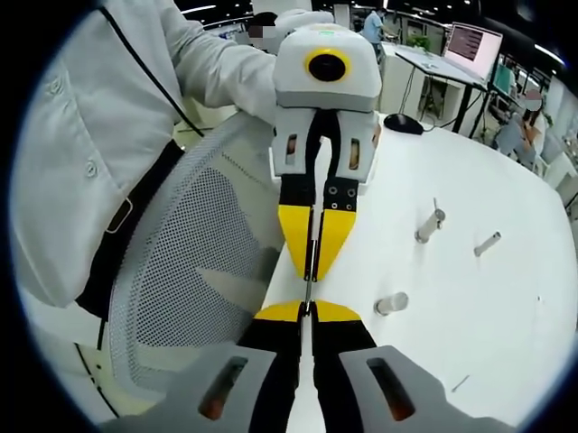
Estimate how far the surface at (326, 238) lies from the surface at (447, 215) in the physical scene. Measure in cm. -> 28.7 centimetres
Answer this for the image: the surface at (369, 145) closer to the camera than the surface at (276, 309)? -> no
Please verify whether the lens is less than 26 centimetres from the surface at (326, 238). -> yes
Give the depth of the surface at (203, 329) relative to the camera. Measure in cm. -> 19.8 centimetres
